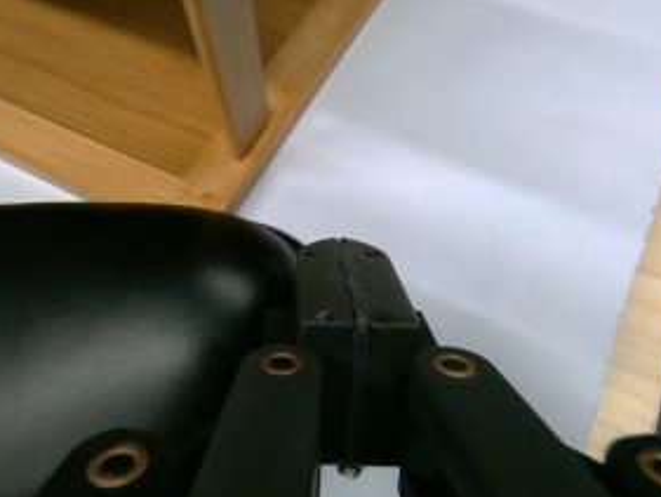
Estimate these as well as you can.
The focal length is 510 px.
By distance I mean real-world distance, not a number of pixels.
Point (370, 239) and point (575, 474) sit about 5.0 in from each other.
The camera sees point (492, 194) at a depth of 7.2 in.
The camera is separated from point (441, 356) by 2.9 in.
The scene depth at point (370, 239) is 6.9 in.
The range from the camera to point (48, 411) is 3.1 in.
Point (332, 50) is at a depth of 8.0 in.
